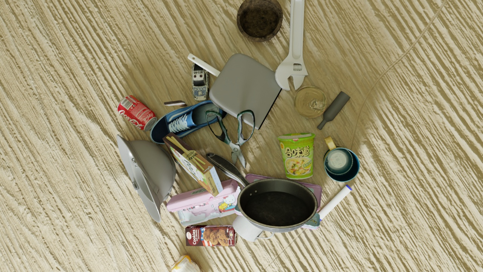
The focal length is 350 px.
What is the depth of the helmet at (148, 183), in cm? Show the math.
Endpoints: (120, 135), (157, 222)
Real size: about 26.1 cm
Size in pixels = sqrt((157 - 120)^2 + (222 - 135)^2) = 95 px
Distance = focal length * real size / size in pixels = 350 * 26.1 / 95 = 96.2 cm
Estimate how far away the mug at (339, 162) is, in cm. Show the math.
Endpoints: (331, 137), (331, 178)
Real size: about 10.4 cm
Size in pixels = 178 - 137 = 41 px
Distance = focal length * real size / size in pixels = 350 * 10.4 / 41 = 88.8 cm
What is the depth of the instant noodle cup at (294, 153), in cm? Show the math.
Endpoints: (296, 133), (296, 179)
Real size: about 12.1 cm
Size in pixels = 179 - 133 = 46 px
Distance = focal length * real size / size in pixels = 350 * 12.1 / 46 = 92.1 cm
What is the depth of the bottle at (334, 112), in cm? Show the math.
Endpoints: (346, 93), (318, 128)
Real size: about 11.8 cm
Size in pixels = sqrt((346 - 318)^2 + (128 - 93)^2) = 45 px
Distance = focal length * real size / size in pixels = 350 * 11.8 / 45 = 91.8 cm
